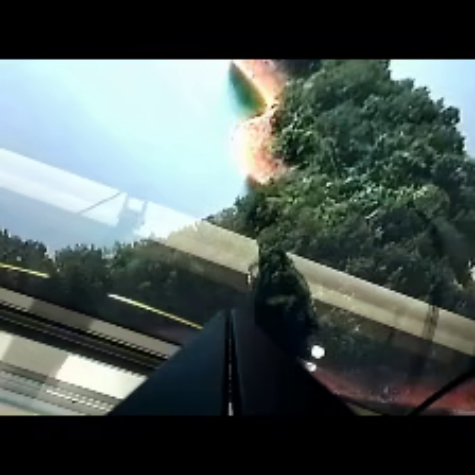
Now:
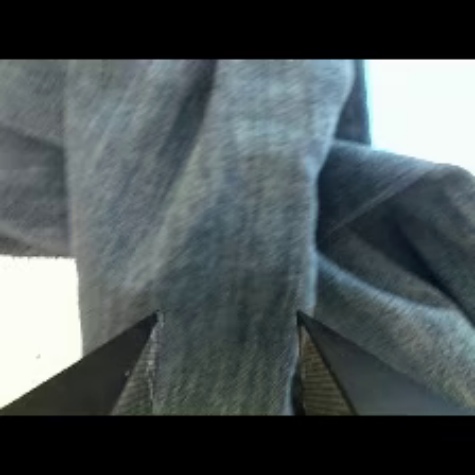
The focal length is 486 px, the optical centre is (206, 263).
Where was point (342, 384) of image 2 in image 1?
on the gripper
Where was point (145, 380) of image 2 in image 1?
on the gripper
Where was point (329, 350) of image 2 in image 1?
on the gripper
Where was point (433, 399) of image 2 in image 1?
on the gripper
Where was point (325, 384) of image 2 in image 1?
on the gripper
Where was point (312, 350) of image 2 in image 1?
on the gripper
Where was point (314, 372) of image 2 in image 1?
on the gripper
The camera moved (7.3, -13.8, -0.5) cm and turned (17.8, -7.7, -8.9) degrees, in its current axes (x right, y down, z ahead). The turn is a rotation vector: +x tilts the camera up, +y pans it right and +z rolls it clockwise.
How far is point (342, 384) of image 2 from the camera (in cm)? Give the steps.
Same point in image 1: it moves with the camera, so can't triangulate
Depth by eye ≈ 12.1 cm
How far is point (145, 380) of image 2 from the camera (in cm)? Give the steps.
Same point in image 1: it moves with the camera, so can't triangulate
Depth by eye ≈ 14.1 cm
